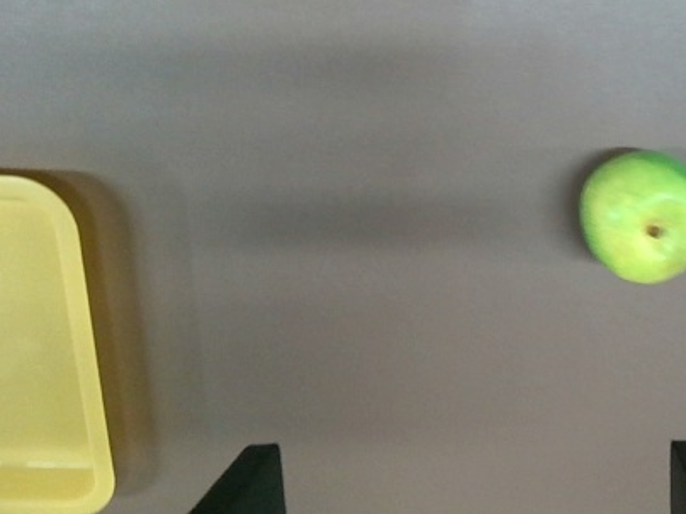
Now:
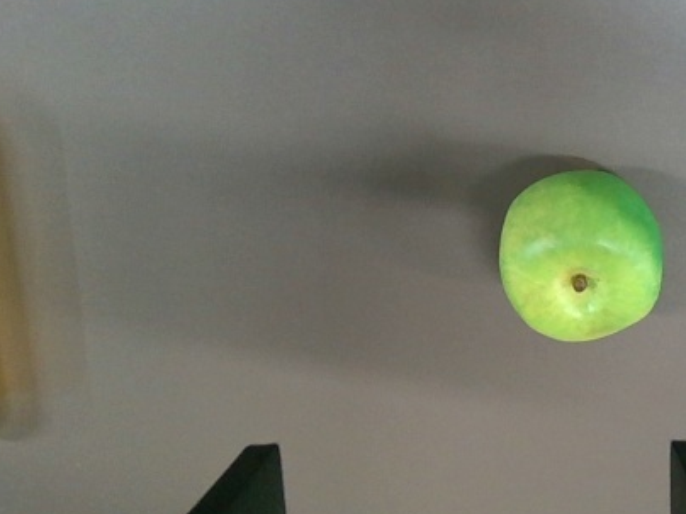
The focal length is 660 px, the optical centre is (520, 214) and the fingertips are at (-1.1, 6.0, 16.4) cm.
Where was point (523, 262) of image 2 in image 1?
[611, 220]
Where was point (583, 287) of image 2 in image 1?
[657, 235]
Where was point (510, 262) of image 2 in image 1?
[600, 223]
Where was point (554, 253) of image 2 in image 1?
[635, 209]
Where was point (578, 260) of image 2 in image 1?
[654, 212]
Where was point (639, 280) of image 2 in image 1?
out of view
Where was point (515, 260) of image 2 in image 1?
[604, 220]
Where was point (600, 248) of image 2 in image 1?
[670, 201]
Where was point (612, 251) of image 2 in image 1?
[679, 202]
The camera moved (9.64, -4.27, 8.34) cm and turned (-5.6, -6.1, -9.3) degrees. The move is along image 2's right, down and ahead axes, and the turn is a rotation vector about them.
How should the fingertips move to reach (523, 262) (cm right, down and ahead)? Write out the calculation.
In image 1: (611, 220)
Lens distortion: small
Corrected for the turn = (611, 220) rotated by (5.6, 6.1, 9.3) degrees = (687, 176)
Disparity in x = 687 - 523 = 164 px
Pixels from centre = 687 - 520 = 167 px
Depth = (focal length * move right - pixels from centre * move ahead) / disparity = (660 * 9.64 - 167 * 8.34) / 164 = (6362.4 - 1392.78) / 164 = 4969.62 / 164 = 30.3 cm
Right of the camera = (x - centre x) * depth / focal length = (523 - 520) * 30.3 / 660 = 0.1 cm
Down from the camera = (y - centre y) * depth / focal length = (262 - 214) * 30.3 / 660 = 2.2 cm
Offset = (right, down, depth) - fingertips = (0.1, 2.2, 30.3) - (-1.1, 6.0, 16.4) = (1.2, -3.8, 13.9) cm
Between the fingers? no
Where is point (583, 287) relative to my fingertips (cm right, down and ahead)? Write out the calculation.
In image 1: (657, 235)
Lens distortion: small
Corrected for the turn = (657, 235) rotated by (5.6, 6.1, 9.3) degrees = (732, 199)
Disparity in x = 732 - 583 = 149 px
Pixels from centre = 732 - 520 = 212 px
Depth = (focal length * move right - pixels from centre * move ahead) / disparity = (660 * 9.64 - 212 * 8.34) / 149 = (6362.4 - 1768.08) / 149 = 4594.32 / 149 = 30.8 cm
Right of the camera = (x - centre x) * depth / focal length = (583 - 520) * 30.8 / 660 = 2.9 cm
Down from the camera = (y - centre y) * depth / focal length = (287 - 214) * 30.8 / 660 = 3.4 cm
Offset = (right, down, depth) - fingertips = (2.9, 3.4, 30.8) - (-1.1, 6.0, 16.4) = (4.0, -2.6, 14.4) cm
Between the fingers? no
